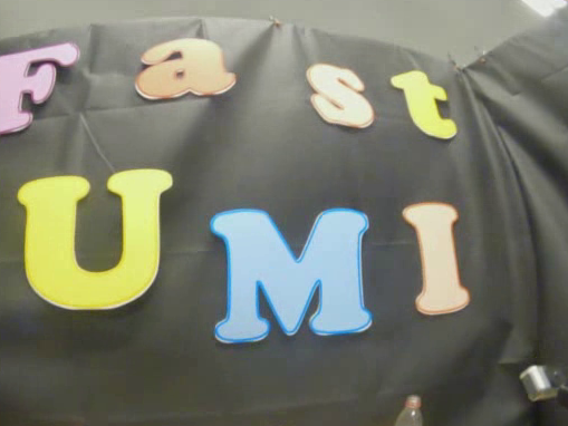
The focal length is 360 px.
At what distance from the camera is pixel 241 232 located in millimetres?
812

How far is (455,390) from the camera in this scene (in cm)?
86.3

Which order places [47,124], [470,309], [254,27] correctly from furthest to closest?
[254,27] > [470,309] > [47,124]

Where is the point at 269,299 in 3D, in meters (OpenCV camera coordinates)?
(-0.029, 0.219, 0.781)

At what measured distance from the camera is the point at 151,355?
67.2 cm

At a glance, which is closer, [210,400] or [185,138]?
[210,400]

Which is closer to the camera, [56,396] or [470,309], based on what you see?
[56,396]

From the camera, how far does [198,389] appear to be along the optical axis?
680mm

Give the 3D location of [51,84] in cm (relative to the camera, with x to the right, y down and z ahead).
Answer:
(-63.2, -48.1, 83.9)

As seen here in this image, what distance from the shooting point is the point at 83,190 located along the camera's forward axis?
0.742 meters

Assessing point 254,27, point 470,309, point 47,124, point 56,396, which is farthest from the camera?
point 254,27

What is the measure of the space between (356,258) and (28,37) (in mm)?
1343

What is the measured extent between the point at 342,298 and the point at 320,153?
16.98 inches

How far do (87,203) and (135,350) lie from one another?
1.339 ft

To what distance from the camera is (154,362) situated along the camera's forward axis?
0.669 m

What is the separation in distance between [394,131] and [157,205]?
0.766 meters

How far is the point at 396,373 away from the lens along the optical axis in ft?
2.687

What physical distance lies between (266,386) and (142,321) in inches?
13.11

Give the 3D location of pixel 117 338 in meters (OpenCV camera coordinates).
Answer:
(-0.352, 0.304, 0.660)

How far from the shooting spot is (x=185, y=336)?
70.7 cm

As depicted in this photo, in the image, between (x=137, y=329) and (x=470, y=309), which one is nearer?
(x=137, y=329)

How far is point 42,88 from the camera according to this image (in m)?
0.829

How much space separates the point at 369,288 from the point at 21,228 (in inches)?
33.91
